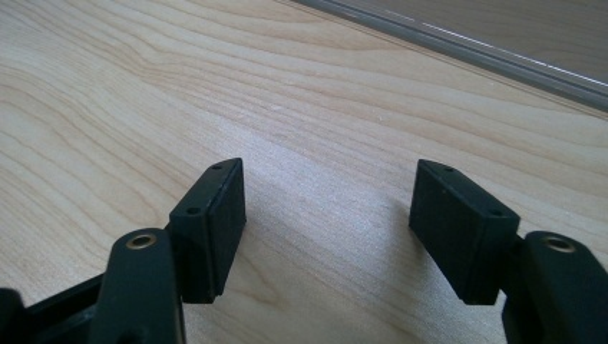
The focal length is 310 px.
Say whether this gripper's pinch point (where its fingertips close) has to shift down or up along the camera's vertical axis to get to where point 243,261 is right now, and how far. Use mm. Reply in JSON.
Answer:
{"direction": "down", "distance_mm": 23}

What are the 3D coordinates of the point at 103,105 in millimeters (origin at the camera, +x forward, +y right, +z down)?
(134, -86, -29)

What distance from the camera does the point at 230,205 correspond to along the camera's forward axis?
0.079 metres

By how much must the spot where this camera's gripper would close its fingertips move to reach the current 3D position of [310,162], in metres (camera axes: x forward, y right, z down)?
(0.008, -0.006, -0.010)

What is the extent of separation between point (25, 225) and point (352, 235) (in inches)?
4.46

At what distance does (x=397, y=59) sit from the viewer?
147mm

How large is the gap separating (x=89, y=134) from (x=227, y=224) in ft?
0.293

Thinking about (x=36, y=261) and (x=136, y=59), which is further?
(x=136, y=59)

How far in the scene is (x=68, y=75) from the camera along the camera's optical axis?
5.61 inches

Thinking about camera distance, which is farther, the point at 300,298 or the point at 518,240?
the point at 300,298

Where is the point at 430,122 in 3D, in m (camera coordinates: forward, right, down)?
(0.129, 0.053, -0.020)

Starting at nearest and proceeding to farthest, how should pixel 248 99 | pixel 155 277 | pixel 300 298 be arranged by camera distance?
pixel 155 277, pixel 300 298, pixel 248 99

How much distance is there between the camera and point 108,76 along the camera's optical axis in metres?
0.142

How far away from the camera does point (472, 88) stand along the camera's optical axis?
0.454 ft

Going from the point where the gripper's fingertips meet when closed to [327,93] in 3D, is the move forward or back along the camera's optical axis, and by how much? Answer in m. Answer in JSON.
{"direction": "forward", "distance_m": 0.024}

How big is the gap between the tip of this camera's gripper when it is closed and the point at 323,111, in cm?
3.8

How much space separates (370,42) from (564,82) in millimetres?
88

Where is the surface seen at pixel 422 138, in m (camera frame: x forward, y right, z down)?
(0.126, 0.048, -0.013)

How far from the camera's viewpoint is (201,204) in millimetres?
68

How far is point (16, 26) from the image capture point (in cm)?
15.9

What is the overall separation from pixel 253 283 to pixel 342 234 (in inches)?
1.30

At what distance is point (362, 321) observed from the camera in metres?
0.093

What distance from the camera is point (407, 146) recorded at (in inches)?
4.86

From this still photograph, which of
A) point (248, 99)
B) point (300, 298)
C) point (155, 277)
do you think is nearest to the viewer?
point (155, 277)

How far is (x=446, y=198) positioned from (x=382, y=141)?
51 millimetres

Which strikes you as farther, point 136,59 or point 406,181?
point 136,59

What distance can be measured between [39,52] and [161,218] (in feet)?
0.379
